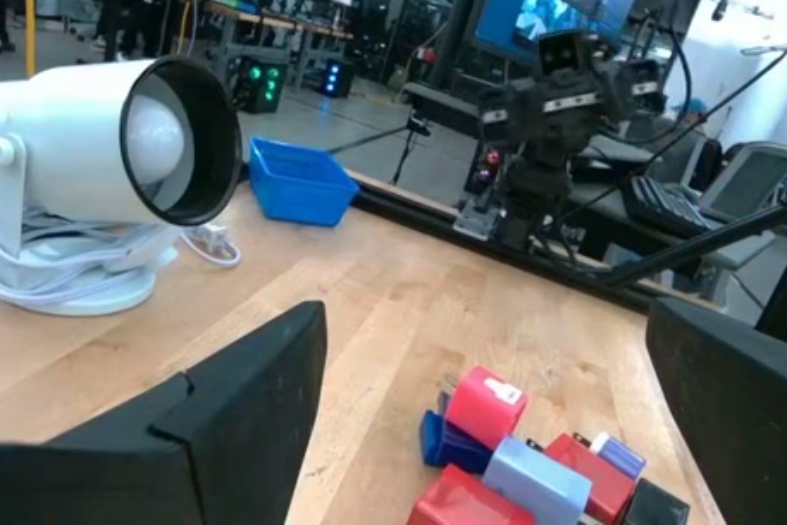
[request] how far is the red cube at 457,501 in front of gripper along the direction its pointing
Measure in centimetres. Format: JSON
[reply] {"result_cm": 12.7}
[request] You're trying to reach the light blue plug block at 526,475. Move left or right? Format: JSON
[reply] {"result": "right"}
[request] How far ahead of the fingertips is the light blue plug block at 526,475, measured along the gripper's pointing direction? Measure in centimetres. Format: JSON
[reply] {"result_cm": 14.2}
